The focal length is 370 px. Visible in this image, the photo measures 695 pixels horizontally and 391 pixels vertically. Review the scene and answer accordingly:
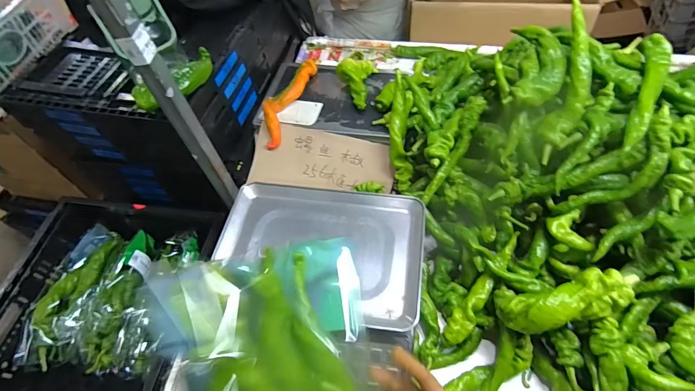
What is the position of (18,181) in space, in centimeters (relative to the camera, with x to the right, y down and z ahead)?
(-84.5, -3.3, 98.9)

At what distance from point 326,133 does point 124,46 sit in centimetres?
38.3

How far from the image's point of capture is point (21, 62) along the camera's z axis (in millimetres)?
876

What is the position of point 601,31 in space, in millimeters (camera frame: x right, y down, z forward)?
(1589, -1020, 2286)

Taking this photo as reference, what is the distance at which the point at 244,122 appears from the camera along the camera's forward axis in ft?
2.837

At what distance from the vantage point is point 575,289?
511mm

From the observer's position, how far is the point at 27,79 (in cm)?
78.4

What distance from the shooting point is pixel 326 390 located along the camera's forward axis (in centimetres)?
29.1

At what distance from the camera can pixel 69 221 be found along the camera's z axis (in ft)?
2.806

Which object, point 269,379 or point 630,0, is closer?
point 269,379

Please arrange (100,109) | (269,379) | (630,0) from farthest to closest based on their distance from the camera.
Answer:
(630,0) > (100,109) > (269,379)

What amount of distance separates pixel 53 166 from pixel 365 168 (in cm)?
77.3

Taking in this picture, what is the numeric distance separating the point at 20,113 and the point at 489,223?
923 millimetres

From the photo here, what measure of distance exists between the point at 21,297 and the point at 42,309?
4.8cm

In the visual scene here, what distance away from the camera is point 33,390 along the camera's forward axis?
799 mm

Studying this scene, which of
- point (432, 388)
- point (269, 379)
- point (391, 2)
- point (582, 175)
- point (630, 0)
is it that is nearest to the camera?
point (269, 379)

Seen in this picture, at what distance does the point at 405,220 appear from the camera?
63.8cm

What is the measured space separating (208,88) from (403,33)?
0.691 meters

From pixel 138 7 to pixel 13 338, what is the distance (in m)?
0.691

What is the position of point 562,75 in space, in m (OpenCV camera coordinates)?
(0.337, -0.187, 0.573)

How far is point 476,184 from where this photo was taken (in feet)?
2.222

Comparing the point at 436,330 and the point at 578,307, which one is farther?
the point at 436,330

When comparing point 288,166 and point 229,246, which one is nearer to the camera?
point 229,246
